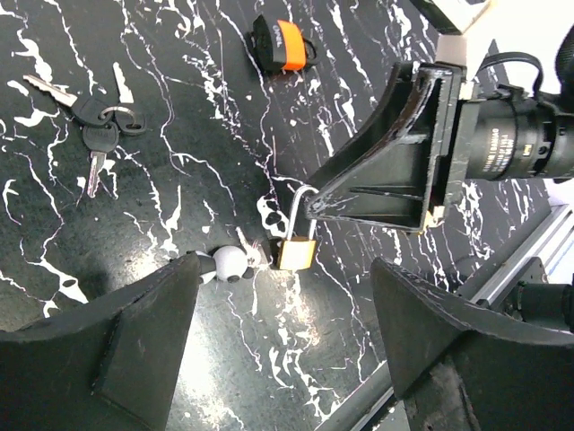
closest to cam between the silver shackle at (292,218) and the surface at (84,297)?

The surface at (84,297).

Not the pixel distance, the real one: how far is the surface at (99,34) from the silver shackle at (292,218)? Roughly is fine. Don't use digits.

Twenty centimetres.

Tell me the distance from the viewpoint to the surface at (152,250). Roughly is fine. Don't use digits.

Twenty-five centimetres.

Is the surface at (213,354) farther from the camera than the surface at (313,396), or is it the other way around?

The surface at (313,396).

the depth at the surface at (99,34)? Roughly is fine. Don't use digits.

Twenty-five centimetres.

